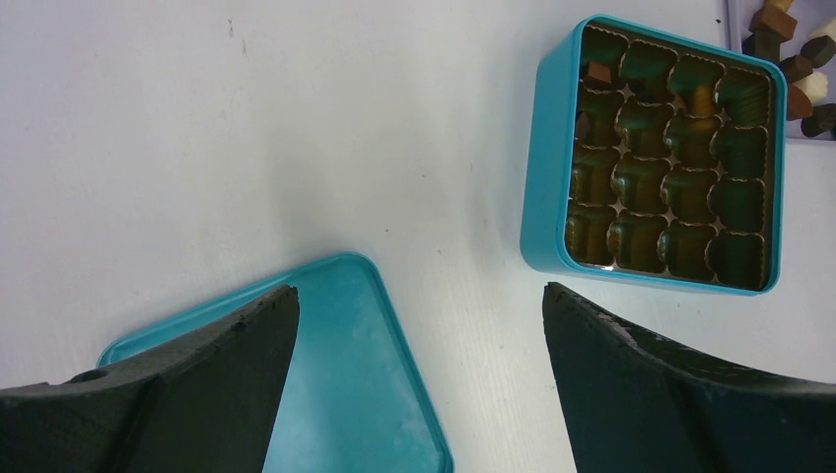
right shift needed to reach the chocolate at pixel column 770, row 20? Yes
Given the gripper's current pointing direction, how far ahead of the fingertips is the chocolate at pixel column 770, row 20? 31.2 cm
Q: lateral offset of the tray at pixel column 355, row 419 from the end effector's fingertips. 4.6 cm to the left
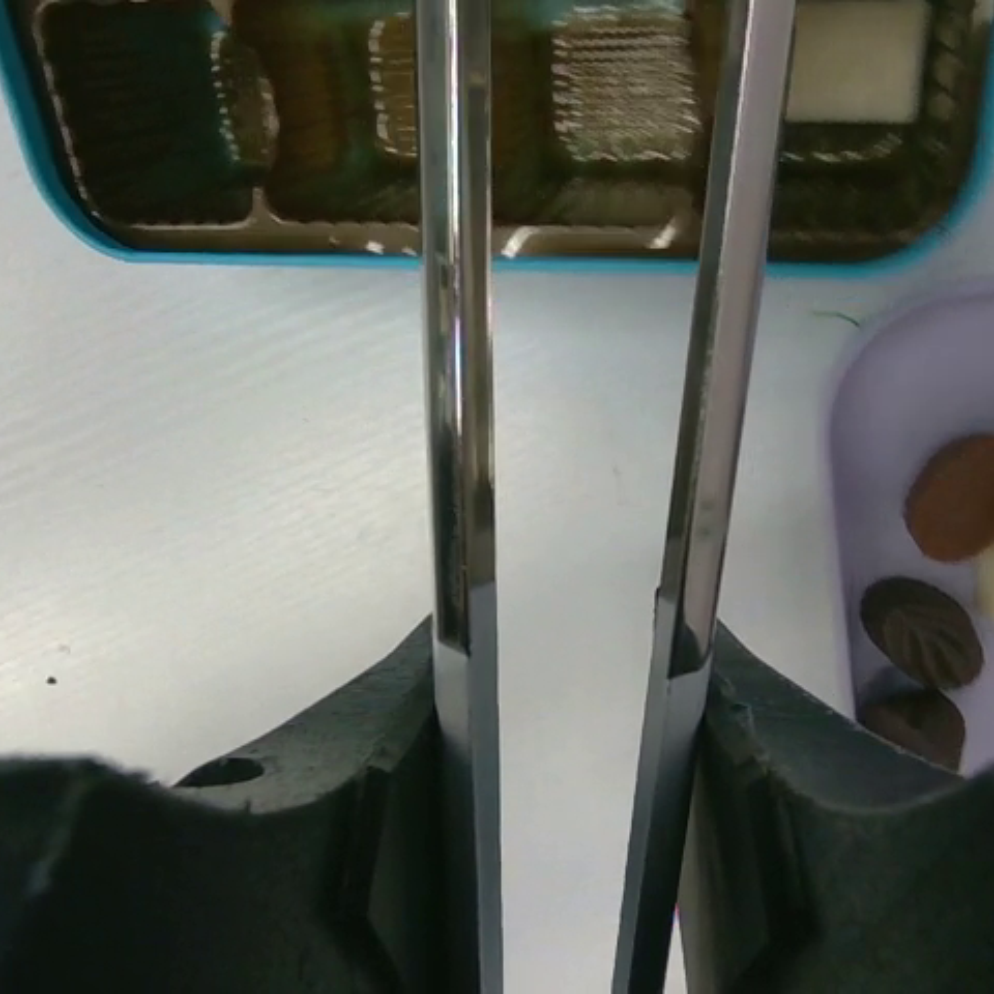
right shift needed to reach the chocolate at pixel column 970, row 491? Yes
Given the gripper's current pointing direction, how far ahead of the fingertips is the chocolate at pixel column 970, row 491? 6.2 cm
